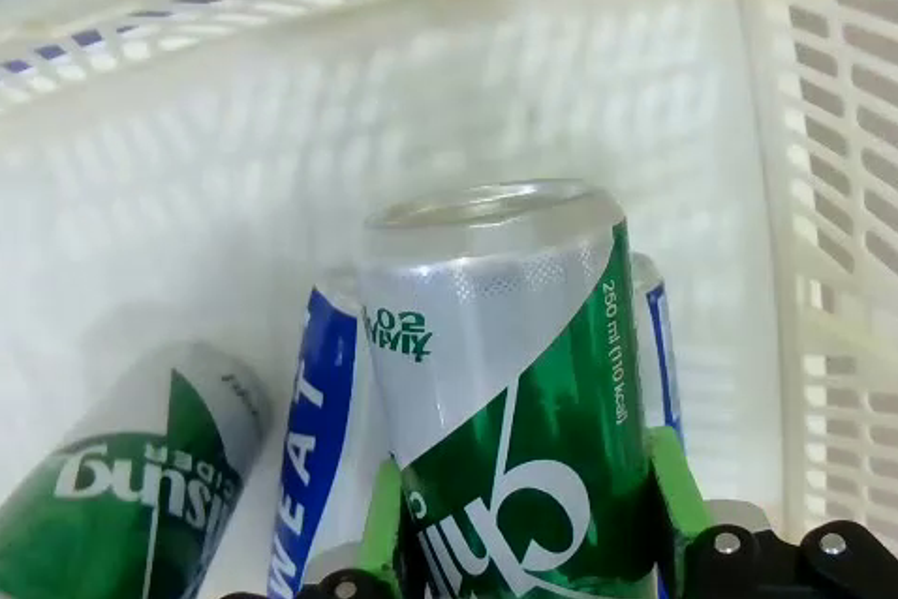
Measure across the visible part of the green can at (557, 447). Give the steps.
Real size ≈ 4.6 cm
Edge pixels: (397, 465), (647, 437)
Size in pixels = sqrt((647 - 397)^2 + (465 - 437)^2) = 252 px
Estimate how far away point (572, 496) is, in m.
0.11
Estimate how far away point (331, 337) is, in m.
0.17
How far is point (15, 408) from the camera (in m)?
0.20
